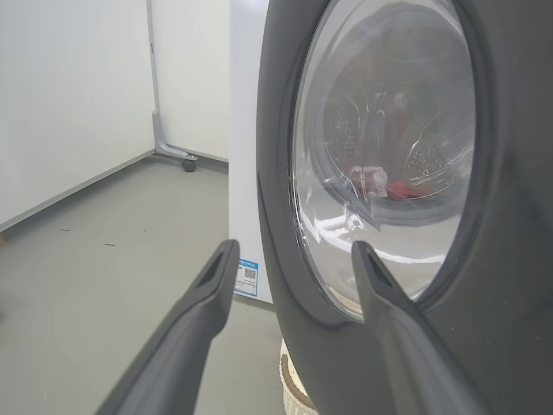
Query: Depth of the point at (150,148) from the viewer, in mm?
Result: 1217 mm
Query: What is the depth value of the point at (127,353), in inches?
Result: 21 in
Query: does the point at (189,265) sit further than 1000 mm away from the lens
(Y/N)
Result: N
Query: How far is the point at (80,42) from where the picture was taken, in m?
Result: 0.80 m
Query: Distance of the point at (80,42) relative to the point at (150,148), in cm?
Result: 46 cm
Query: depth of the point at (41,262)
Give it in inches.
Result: 28 in
